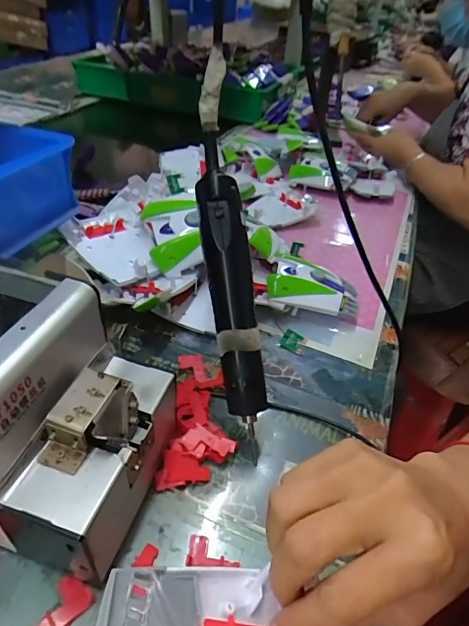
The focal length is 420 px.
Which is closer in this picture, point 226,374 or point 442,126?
point 226,374

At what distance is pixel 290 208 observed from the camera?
0.658 m

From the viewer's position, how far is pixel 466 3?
2.005 ft

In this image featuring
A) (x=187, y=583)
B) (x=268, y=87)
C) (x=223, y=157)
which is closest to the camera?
(x=187, y=583)

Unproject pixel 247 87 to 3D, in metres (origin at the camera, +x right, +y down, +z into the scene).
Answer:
(0.029, -0.519, 0.958)

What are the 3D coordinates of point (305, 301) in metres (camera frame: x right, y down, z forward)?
(0.077, -0.012, 0.458)

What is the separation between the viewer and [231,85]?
0.912 metres

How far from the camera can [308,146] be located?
2.543 feet

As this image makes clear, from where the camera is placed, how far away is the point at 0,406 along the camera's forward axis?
0.216 metres

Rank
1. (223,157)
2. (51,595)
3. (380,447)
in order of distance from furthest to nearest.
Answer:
1. (223,157)
2. (380,447)
3. (51,595)

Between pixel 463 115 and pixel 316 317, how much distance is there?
46.0 centimetres

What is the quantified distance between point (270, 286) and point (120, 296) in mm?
165

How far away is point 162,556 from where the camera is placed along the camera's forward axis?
0.289m

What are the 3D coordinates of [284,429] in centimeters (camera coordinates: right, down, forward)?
(4.5, 10.4, 37.4)

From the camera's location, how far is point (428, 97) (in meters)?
0.874

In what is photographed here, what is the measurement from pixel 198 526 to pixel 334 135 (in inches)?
34.82

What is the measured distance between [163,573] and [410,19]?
2.287m

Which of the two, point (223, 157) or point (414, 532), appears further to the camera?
point (223, 157)

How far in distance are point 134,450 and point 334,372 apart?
23.6 cm

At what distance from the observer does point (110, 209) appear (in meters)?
0.497

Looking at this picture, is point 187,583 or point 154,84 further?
point 154,84

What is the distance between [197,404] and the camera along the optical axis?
373 millimetres

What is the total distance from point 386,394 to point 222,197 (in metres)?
0.251
